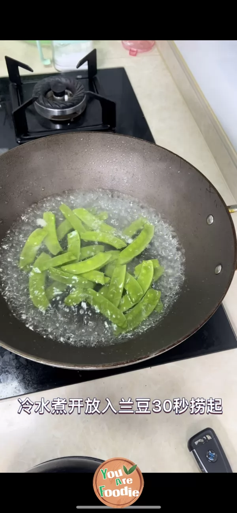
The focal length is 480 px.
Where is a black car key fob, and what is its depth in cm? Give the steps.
Position in the image: (209, 452)
Edges: (196, 433), (222, 472)
Apparent size = √((222 − 196)² + (472 − 433)²) = 47 px
Actual size ≈ 5.7 cm
Depth = focal length × actual size ÷ apparent size = 480 × 5.7 ÷ 47 = 58.2 cm
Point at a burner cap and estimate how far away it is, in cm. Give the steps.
Position in the image: (59, 97)
Edges: (32, 95), (85, 99)
Apparent size = √((85 − 32)² + (99 − 95)²) = 53 px
Actual size ≈ 9.5 cm
Depth = focal length × actual size ÷ apparent size = 480 × 9.5 ÷ 53 = 86.0 cm
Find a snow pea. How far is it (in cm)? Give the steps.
Position in the image: (97, 304)
Edges: (72, 292), (125, 319)
Apparent size = √((125 − 72)² + (319 − 292)²) = 59 px
Actual size ≈ 8.2 cm
Depth = focal length × actual size ÷ apparent size = 480 × 8.2 ÷ 59 = 66.7 cm
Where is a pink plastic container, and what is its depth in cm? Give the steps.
Position in the image: (137, 46)
Edges: (123, 46), (153, 45)
Apparent size = √((153 − 123)² + (46 − 45)²) = 30 px
Actual size ≈ 6.7 cm
Depth = focal length × actual size ÷ apparent size = 480 × 6.7 ÷ 30 = 107.2 cm
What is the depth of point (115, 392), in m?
0.628
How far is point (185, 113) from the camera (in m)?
0.946
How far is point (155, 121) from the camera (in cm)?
92.0
